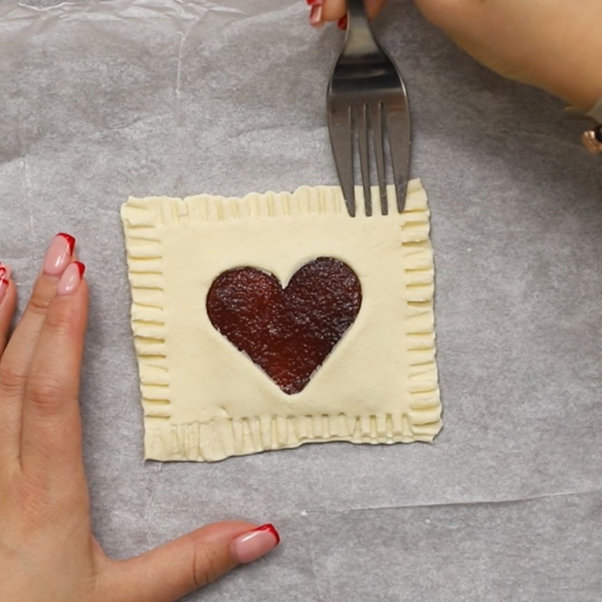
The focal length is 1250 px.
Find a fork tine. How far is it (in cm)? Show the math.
Pixel: (343, 150)
Opposite edges: (338, 103), (351, 216)
Size in the image = √((351 − 338)² + (216 − 103)²) = 114 px
Real size ≈ 3.5 cm
Depth = focal length × real size / size in the image = 1250 × 3.5 / 114 = 38.4 cm
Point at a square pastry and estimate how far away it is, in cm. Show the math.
Pixel: (280, 322)
Opposite edges: (134, 315), (432, 326)
Size in the image = √((432 − 134)² + (326 − 315)²) = 298 px
Real size ≈ 9.1 cm
Depth = focal length × real size / size in the image = 1250 × 9.1 / 298 = 38.2 cm
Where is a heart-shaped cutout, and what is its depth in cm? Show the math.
Pixel: (286, 316)
Opposite edges: (212, 323), (358, 310)
Size in the image = √((358 − 212)² + (323 − 310)²) = 147 px
Real size ≈ 4.4 cm
Depth = focal length × real size / size in the image = 1250 × 4.4 / 147 = 37.4 cm
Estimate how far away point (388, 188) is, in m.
0.38
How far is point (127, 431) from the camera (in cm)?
38.8
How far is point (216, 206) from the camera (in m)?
0.38
